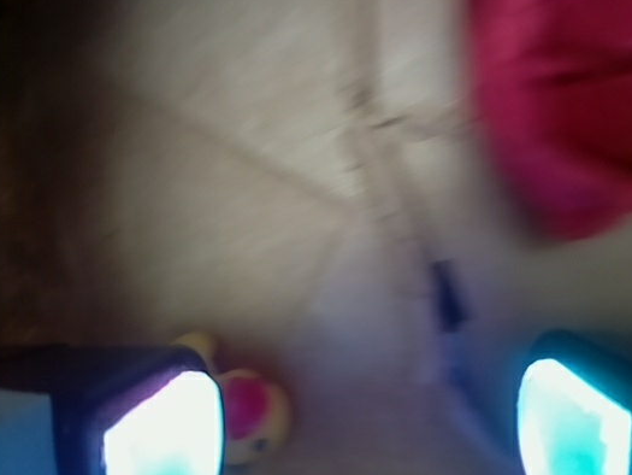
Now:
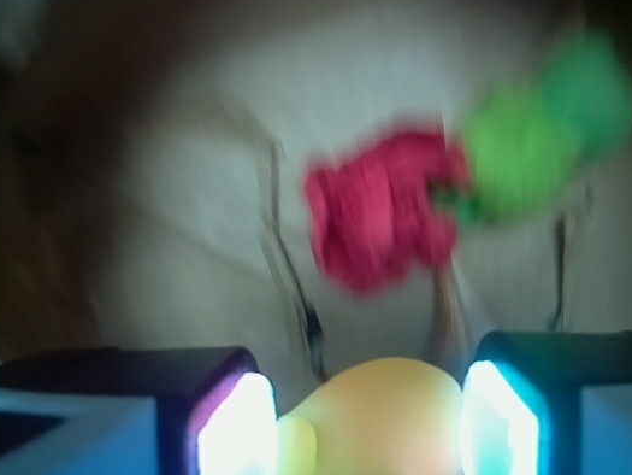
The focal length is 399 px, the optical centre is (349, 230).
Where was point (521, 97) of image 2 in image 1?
out of view
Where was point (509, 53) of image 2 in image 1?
out of view
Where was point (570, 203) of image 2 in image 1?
out of view
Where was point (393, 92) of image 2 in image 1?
out of view
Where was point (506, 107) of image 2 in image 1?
out of view
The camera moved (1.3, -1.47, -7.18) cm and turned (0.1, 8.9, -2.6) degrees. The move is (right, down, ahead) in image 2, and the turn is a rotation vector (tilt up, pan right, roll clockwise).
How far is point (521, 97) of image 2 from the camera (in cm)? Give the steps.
Match in image 1: out of view, so can't triangulate
Depth ~ 12.4 cm
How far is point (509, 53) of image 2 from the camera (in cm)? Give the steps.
Match in image 1: out of view, so can't triangulate
Depth ~ 14.2 cm
